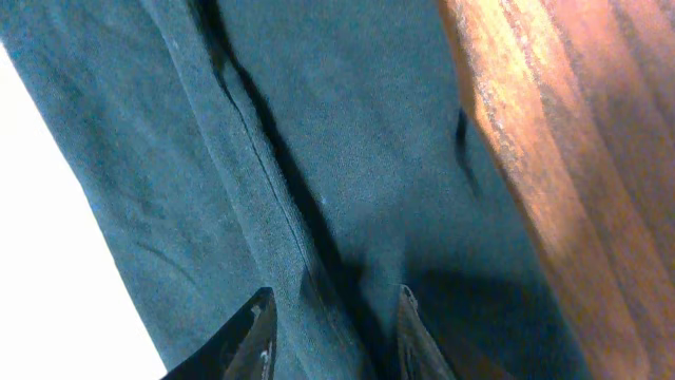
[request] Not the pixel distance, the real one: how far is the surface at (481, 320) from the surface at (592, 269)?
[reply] about 43 mm
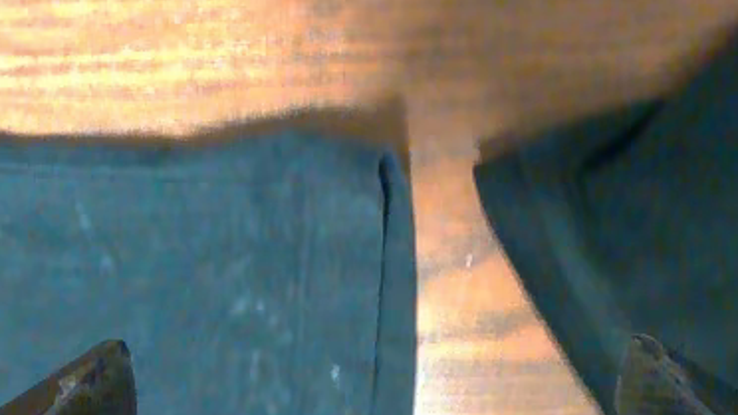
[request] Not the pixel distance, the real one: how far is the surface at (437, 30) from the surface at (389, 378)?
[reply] about 100 mm
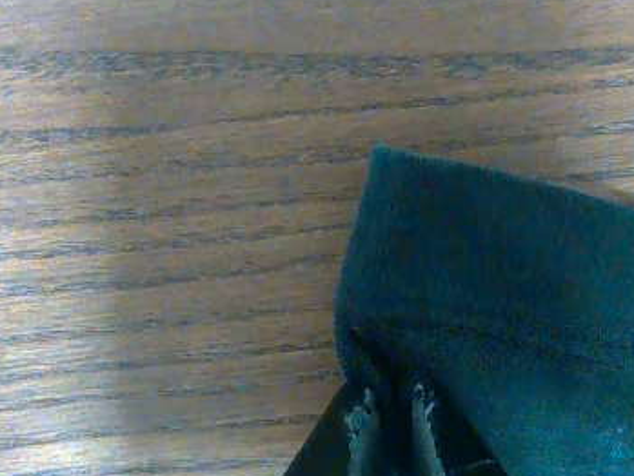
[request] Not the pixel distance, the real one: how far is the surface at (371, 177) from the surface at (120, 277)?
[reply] about 44 mm
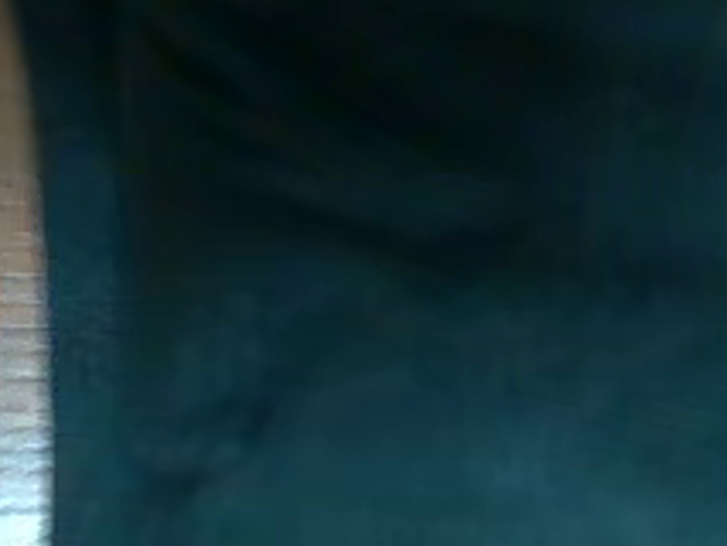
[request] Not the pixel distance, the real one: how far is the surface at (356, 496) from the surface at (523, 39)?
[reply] about 69 mm
